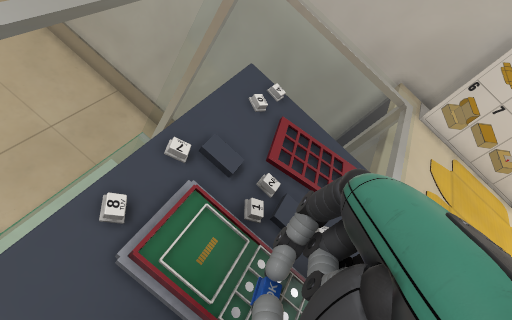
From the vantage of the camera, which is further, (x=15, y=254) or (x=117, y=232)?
(x=117, y=232)

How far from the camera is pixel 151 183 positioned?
0.697 ft

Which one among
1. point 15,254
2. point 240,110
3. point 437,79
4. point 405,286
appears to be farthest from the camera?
point 437,79

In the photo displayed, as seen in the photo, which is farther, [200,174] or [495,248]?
[200,174]

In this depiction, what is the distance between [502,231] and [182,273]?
2.585ft

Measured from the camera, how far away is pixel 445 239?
0.086 metres

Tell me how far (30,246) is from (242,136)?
0.560 ft

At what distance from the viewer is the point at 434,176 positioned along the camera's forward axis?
66.2 centimetres

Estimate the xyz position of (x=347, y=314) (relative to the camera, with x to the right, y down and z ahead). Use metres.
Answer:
(0.025, 0.043, 0.088)

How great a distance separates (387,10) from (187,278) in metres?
0.822

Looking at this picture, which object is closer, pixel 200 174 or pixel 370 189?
pixel 370 189

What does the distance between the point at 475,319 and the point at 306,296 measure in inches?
3.54

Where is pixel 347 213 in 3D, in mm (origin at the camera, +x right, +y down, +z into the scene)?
(34, 20, 119)

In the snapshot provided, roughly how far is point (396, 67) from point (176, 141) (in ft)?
2.570

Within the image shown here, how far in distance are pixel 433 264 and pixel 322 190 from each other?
0.082 metres

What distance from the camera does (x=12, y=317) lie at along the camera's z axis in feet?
0.470

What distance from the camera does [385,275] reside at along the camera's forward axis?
0.089m

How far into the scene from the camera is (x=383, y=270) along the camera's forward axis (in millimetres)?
91

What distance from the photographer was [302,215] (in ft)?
0.584

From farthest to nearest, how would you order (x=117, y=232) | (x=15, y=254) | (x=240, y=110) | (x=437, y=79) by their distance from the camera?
(x=437, y=79) → (x=240, y=110) → (x=117, y=232) → (x=15, y=254)

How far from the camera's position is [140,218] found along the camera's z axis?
19.6cm

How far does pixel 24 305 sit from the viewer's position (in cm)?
14.7

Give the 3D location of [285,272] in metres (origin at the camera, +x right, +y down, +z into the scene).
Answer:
(0.016, 0.061, 0.172)
